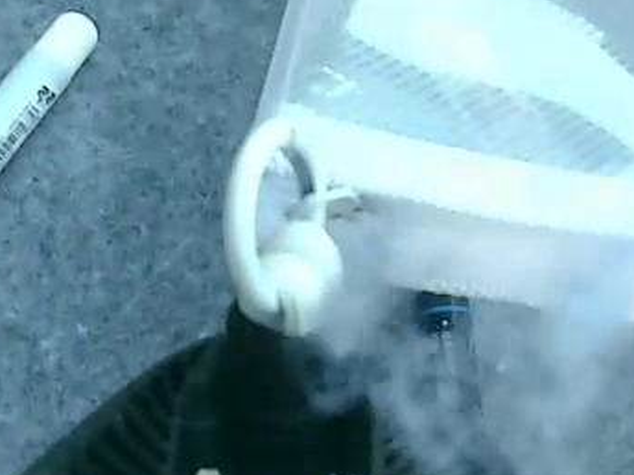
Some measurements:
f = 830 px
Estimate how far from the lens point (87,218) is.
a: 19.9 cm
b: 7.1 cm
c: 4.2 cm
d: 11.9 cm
a
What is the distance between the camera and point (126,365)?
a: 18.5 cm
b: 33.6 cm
a
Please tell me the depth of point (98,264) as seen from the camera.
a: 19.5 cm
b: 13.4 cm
a
